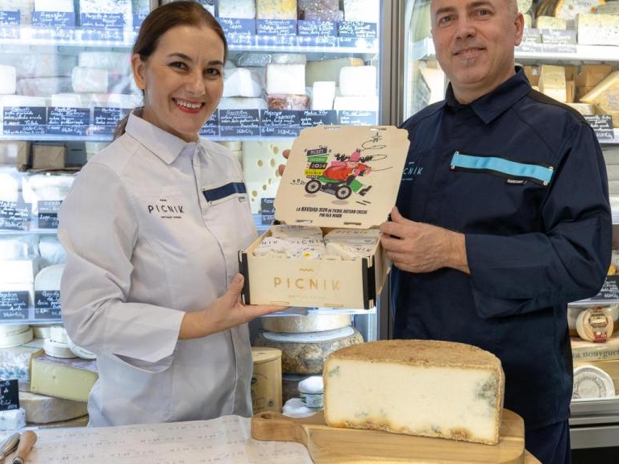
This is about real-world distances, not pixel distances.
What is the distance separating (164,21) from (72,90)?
122cm

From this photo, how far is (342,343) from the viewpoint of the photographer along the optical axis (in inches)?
103

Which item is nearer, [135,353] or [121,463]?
[121,463]

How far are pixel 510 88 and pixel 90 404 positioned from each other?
3.94ft

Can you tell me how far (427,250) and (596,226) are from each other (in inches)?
14.2

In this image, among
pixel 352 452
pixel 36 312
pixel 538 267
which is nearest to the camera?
pixel 352 452

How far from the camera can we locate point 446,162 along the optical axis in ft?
5.14

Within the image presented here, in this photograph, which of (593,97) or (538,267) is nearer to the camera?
(538,267)

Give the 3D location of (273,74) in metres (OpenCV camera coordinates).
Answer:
(-0.14, -0.60, 2.60)

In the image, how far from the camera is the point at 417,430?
47.1 inches

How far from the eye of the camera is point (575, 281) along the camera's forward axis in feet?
4.58

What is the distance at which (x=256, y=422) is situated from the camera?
1.26 m

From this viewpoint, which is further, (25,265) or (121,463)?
(25,265)

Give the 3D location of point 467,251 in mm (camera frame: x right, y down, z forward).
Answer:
(327, 41, 1394)

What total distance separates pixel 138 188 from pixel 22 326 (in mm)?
1446

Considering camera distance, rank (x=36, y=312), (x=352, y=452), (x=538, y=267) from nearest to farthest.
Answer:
(x=352, y=452), (x=538, y=267), (x=36, y=312)

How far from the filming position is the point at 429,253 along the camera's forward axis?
4.55 feet

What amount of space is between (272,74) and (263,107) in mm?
130

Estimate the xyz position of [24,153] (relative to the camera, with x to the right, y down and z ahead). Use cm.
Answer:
(-105, -29, 253)

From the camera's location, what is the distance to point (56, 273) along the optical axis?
249cm

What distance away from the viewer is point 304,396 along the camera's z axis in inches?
97.7

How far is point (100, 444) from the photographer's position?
4.13 feet

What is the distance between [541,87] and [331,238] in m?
1.65
